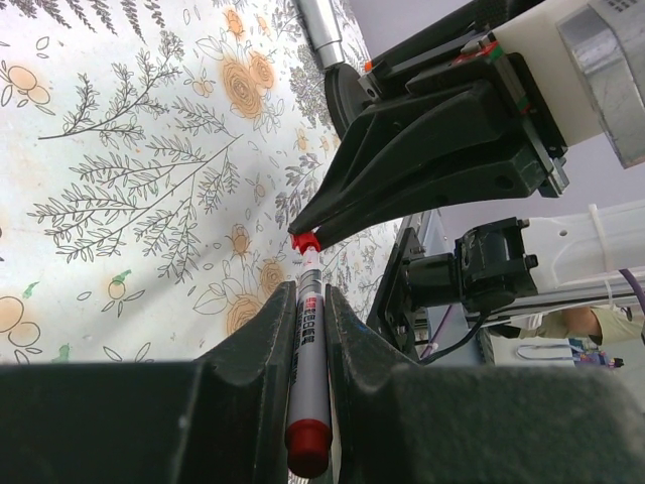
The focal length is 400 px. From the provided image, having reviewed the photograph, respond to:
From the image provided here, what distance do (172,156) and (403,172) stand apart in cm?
12.5

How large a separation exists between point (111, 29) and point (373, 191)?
0.157m

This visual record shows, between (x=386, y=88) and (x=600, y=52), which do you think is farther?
(x=386, y=88)

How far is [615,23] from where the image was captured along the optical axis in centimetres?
10.3

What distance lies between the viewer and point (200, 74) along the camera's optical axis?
0.251 metres

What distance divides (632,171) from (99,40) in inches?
28.39

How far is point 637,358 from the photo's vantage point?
264.3 centimetres

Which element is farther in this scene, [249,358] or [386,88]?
[386,88]

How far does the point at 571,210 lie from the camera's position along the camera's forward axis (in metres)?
0.659

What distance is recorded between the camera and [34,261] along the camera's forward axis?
147 millimetres

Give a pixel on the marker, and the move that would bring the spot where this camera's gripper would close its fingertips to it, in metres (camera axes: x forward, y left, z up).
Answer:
(308,353), offset (-0.045, 0.000, -0.010)

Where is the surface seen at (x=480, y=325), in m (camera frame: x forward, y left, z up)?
(0.454, -0.191, -0.091)

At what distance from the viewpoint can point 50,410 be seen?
0.032m

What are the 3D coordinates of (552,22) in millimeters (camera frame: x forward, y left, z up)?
(131, -80, 75)

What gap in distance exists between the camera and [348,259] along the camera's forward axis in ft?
1.245

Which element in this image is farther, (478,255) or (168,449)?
(478,255)

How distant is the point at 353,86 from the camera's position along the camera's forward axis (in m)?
0.439

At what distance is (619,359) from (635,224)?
10.043ft
